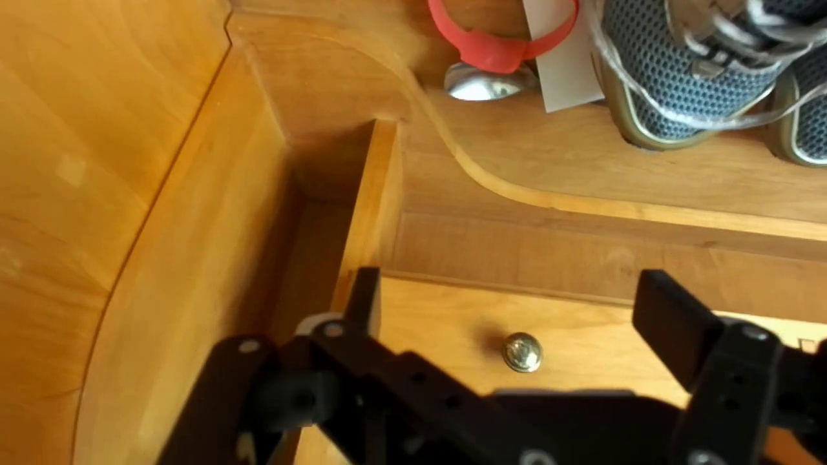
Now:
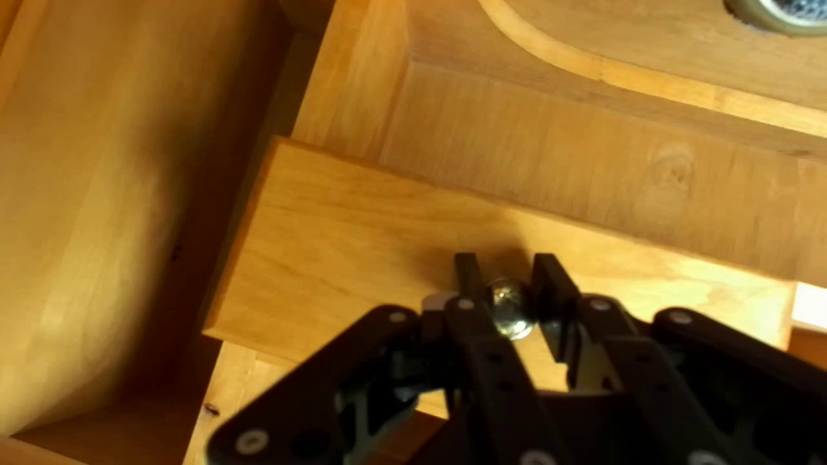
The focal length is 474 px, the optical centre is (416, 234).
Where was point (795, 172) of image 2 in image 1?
[710, 259]
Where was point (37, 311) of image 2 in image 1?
[139, 425]
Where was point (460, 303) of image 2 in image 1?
on the gripper
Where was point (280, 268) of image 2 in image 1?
hidden
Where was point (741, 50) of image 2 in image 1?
[643, 175]
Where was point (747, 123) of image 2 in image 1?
[663, 225]
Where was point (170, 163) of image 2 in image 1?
[230, 301]
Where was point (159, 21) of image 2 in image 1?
[234, 192]
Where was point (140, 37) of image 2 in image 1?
[223, 203]
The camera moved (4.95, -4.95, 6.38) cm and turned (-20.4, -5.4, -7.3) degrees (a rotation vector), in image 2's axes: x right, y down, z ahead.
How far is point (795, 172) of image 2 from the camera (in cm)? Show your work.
In image 1: (710, 259)
Lens distortion: small
Without the rotation = (710, 259) rotated by (20.4, 5.4, 7.3) degrees = (792, 127)
Disparity in y = 127 − 172 = -45 px
Pixels from centre = 127 − 234 = -107 px
Depth = (focal length × move down − pixels from centre × move ahead) ÷ disparity = (474 × (-4.95) − (-107) × 6.38) ÷ (-45) = (-2346.3 − (-682.66)) ÷ (-45) = -1663.64 ÷ (-45) = 37.0 cm
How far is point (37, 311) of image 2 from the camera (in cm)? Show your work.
In image 1: (139, 425)
Lens distortion: small
Without the rotation = (139, 425) rotated by (20.4, 5.4, 7.3) degrees = (201, 213)
Disparity in x = 201 − 37 = 164 px
Pixels from centre = 201 − 416 = -215 px
Depth = (focal length × move right − pixels from centre × move ahead) ÷ disparity = (474 × 4.95 − (-215) × 6.38) ÷ 164 = (2346.3 − (-1371.7)) ÷ 164 = 3718 ÷ 164 = 22.7 cm
